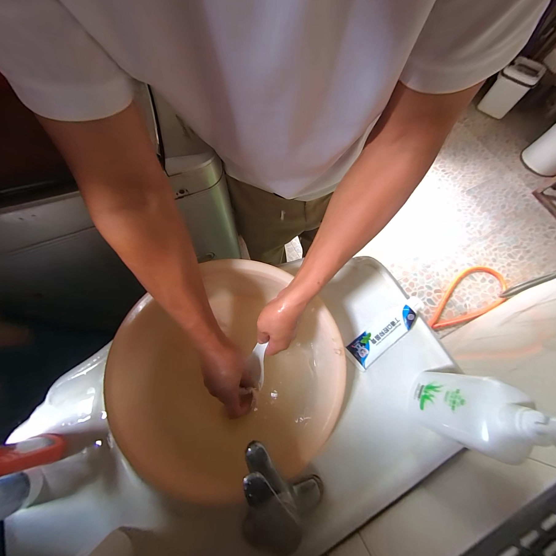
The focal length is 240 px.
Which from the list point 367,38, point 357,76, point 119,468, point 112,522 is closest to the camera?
point 367,38

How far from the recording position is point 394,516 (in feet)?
1.149

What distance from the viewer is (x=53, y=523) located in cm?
34.9

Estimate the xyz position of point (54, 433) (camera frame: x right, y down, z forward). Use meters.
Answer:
(-0.379, 0.265, 0.400)

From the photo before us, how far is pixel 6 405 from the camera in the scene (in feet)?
1.449

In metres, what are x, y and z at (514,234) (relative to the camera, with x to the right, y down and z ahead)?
(1.475, -0.271, 1.469)

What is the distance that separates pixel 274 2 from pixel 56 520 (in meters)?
0.660

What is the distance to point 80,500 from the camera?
36.3 centimetres

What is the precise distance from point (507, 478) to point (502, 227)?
1693 mm

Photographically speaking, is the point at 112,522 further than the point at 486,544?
Yes

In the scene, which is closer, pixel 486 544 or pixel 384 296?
pixel 486 544

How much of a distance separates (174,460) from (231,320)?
9.49 inches

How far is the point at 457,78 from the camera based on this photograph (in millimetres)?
184

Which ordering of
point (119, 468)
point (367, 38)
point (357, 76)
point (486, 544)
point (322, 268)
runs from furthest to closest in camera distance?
point (119, 468)
point (322, 268)
point (357, 76)
point (367, 38)
point (486, 544)

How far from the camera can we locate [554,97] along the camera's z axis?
1703mm

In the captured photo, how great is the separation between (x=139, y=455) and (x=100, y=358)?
0.200 metres

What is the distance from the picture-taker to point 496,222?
1.490 meters

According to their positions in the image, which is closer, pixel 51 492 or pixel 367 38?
pixel 367 38

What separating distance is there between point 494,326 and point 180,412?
1.450 m

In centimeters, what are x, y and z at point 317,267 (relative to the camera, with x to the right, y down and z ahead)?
(5.3, -1.4, 31.8)

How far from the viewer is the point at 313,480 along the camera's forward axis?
37.6 cm

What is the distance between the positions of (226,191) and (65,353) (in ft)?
1.847

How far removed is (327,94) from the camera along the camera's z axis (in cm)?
21.3
